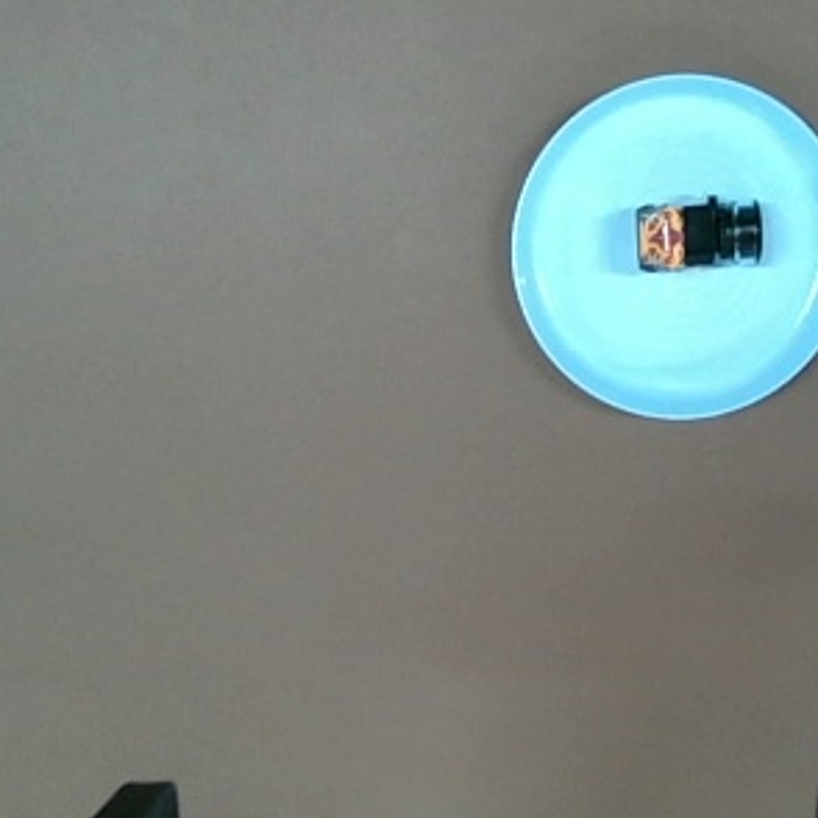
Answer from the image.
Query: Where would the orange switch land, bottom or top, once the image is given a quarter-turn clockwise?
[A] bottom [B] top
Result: [A]
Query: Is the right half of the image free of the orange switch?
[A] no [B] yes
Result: [A]
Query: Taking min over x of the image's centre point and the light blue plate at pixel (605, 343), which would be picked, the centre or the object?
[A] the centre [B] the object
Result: [A]
